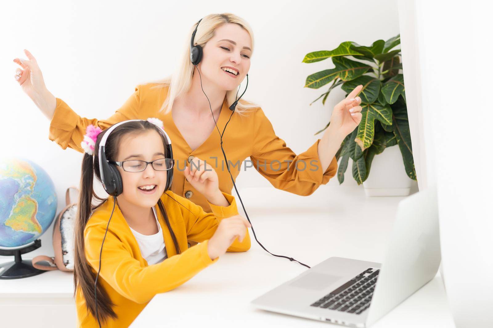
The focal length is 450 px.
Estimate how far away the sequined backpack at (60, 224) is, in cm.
181.8
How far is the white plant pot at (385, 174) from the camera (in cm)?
174.9
